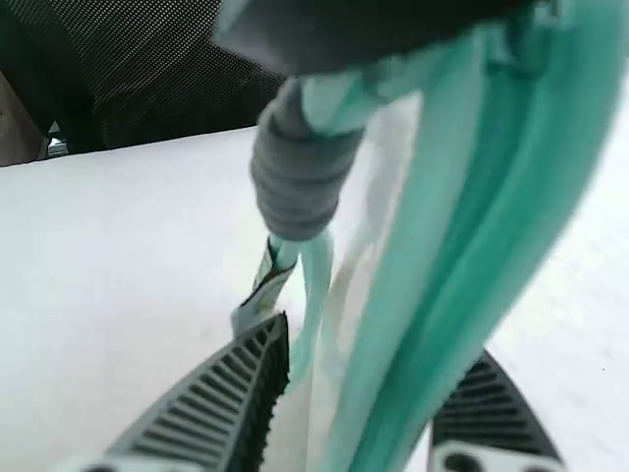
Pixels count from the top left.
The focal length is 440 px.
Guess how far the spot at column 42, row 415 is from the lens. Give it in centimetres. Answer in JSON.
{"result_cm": 24.5}
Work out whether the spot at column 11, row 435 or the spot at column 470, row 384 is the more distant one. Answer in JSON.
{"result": "spot at column 11, row 435"}
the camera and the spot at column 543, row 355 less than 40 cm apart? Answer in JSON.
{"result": true}
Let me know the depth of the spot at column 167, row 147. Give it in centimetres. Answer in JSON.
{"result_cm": 43.8}
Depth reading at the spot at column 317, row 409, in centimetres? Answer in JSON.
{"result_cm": 22.4}
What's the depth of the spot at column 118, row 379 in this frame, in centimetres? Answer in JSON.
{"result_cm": 25.6}
